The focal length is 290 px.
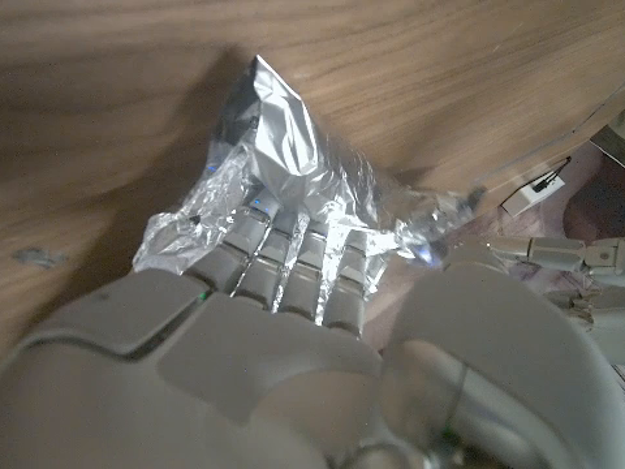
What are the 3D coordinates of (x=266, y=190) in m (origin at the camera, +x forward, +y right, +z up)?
(0.133, -0.021, 0.018)

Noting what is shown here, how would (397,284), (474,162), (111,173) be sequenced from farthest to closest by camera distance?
(397,284) → (474,162) → (111,173)

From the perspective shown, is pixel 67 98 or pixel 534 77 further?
pixel 534 77

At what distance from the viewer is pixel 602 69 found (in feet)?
1.237

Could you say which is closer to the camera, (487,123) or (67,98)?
(67,98)

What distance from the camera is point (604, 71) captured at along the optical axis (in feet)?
1.267

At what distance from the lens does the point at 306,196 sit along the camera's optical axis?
13.5cm

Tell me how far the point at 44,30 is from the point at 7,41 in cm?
1.1

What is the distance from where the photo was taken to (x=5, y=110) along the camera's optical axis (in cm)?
10.2

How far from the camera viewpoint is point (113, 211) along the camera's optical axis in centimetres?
16.0

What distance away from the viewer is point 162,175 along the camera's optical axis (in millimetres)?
157

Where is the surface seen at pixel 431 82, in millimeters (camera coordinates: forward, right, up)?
(214, 87, 102)

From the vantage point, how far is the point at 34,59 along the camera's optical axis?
0.316ft

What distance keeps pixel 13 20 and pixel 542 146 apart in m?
0.699

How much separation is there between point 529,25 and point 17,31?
296 mm

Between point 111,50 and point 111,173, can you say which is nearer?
point 111,50

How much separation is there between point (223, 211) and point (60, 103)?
2.63 inches

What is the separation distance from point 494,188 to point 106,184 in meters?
0.691

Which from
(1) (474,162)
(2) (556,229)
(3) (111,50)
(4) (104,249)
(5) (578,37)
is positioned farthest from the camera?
(2) (556,229)

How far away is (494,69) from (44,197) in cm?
31.5

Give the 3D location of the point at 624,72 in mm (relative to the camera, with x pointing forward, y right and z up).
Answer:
(438, 468, 224)

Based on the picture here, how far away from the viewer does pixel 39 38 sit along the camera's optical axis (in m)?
0.093

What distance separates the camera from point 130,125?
5.05 inches
